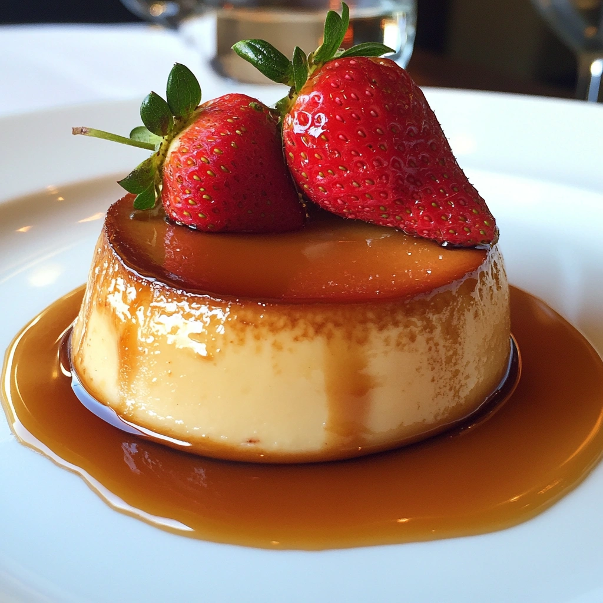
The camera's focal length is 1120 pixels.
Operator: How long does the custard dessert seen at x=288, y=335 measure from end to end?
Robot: 78 mm
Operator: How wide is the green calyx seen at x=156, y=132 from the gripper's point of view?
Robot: 25 mm
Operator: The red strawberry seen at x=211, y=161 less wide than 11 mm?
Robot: no
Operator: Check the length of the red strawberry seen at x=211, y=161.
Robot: 44 mm
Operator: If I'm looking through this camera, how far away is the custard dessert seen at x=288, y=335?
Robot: 195 mm
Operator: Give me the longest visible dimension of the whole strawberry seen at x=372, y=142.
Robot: 52 mm
